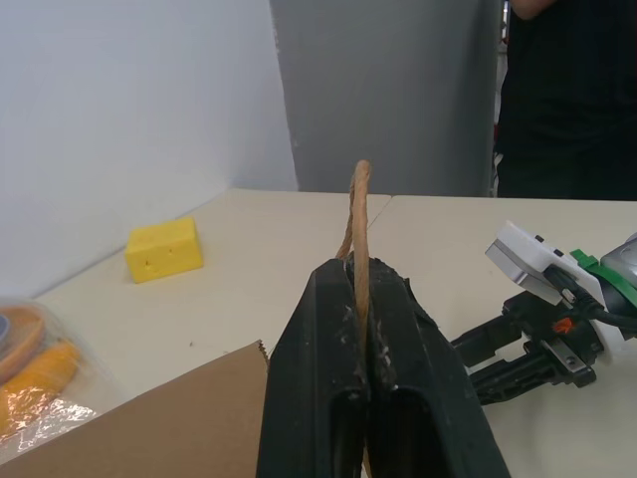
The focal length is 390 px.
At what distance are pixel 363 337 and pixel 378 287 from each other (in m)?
0.01

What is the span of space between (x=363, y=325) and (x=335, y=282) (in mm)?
11

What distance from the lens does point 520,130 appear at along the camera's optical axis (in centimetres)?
92.2

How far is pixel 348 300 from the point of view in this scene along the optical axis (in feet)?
0.23

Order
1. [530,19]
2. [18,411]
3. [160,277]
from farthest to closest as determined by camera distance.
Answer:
1. [530,19]
2. [160,277]
3. [18,411]

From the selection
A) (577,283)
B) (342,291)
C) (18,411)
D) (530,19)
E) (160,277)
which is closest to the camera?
(342,291)

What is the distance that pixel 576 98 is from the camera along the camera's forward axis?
0.88 metres

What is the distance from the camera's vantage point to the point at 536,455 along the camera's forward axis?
252mm

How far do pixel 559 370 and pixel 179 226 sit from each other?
530 mm

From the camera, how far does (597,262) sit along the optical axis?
23.1 centimetres

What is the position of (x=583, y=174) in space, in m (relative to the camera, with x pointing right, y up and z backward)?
(0.621, 0.156, -0.911)

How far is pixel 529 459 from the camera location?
25.0cm

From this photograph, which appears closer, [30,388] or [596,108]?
[30,388]

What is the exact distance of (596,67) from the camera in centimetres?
86.4

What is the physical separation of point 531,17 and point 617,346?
0.93 metres

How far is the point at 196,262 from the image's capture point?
57.0 centimetres

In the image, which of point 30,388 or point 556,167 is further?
point 556,167

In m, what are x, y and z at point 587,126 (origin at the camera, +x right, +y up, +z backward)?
(0.617, 0.262, -0.891)

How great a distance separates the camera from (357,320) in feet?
0.22

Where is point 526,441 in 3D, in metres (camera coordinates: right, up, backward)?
(0.139, -0.135, -0.260)

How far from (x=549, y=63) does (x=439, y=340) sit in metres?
1.05

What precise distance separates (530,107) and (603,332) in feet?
2.81

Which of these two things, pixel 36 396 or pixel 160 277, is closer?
pixel 36 396
